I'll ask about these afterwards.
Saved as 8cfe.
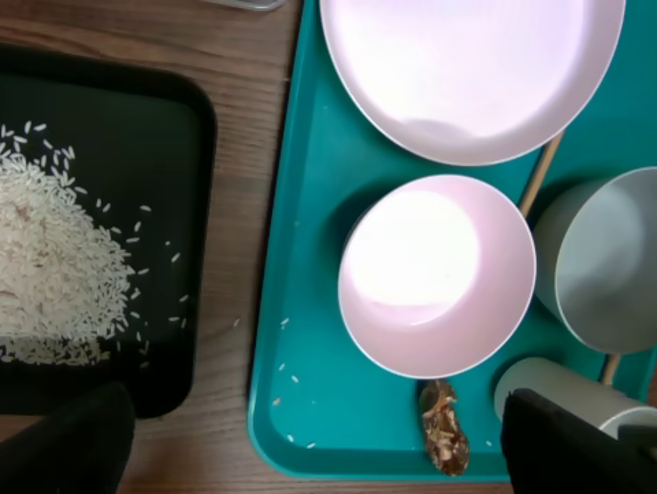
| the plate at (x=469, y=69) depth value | 11 inches |
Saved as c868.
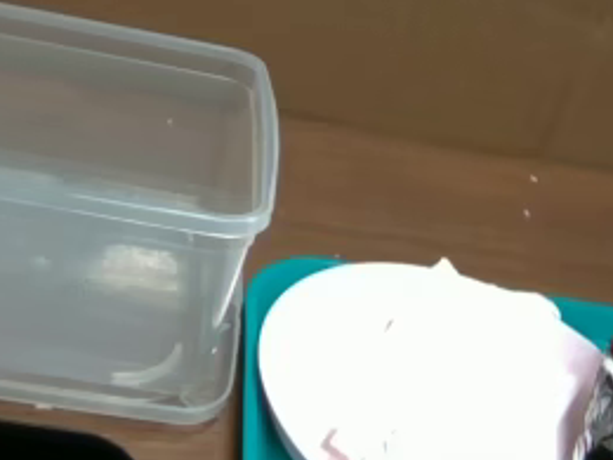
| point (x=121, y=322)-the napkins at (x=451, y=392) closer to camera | Point (x=121, y=322) |
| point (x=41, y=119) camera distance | 17 inches |
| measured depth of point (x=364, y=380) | 14 inches |
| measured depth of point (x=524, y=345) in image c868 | 16 inches |
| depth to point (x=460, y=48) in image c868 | 24 inches |
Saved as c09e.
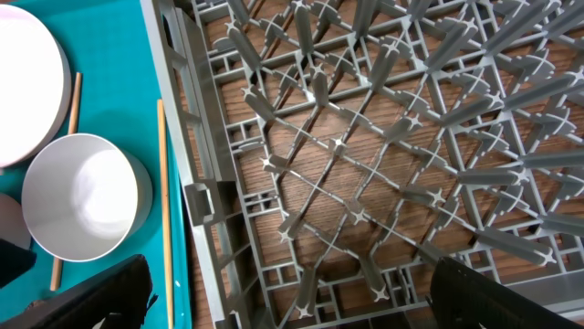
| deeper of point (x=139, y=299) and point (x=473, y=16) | Point (x=473, y=16) |
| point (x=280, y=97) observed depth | 12 inches |
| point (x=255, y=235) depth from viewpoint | 11 inches |
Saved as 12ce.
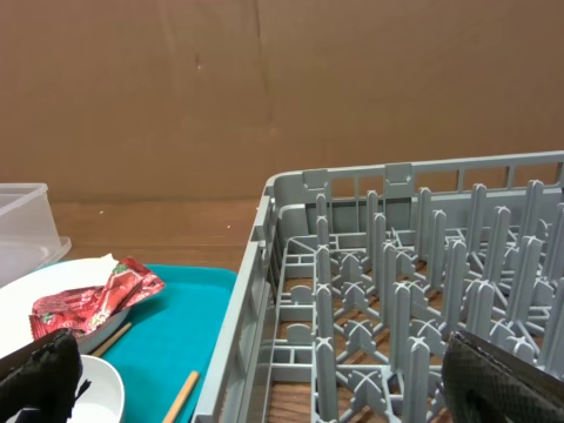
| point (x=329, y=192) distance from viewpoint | 18 inches |
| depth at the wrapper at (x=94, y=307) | 14 inches |
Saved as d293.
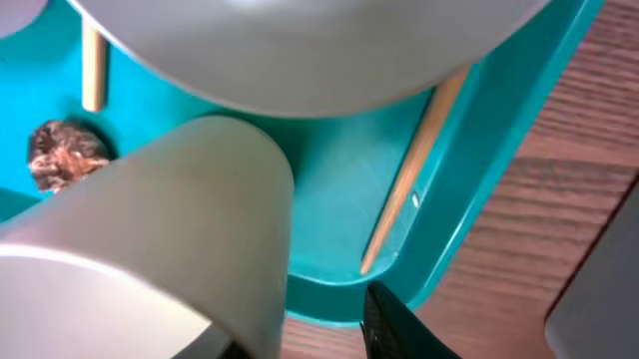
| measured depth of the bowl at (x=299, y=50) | 4 inches |
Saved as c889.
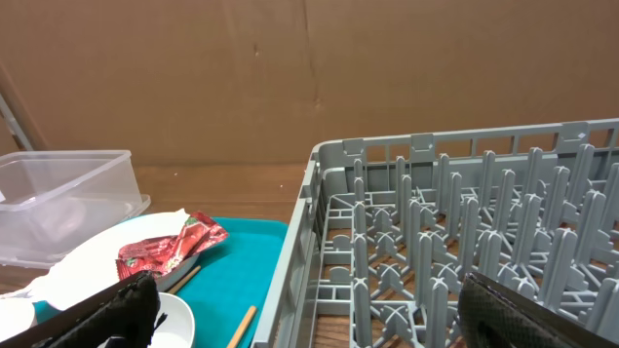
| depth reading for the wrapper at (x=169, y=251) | 14 inches |
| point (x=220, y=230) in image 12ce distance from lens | 22 inches |
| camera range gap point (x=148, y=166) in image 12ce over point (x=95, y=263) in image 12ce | 8 inches |
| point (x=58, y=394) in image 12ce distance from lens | 3 inches |
